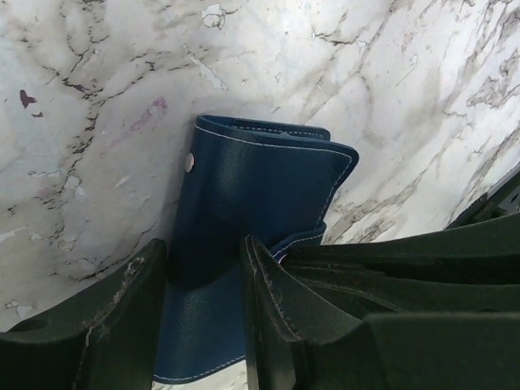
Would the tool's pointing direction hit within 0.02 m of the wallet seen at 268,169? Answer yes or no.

no

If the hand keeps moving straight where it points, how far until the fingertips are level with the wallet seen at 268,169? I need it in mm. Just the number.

17

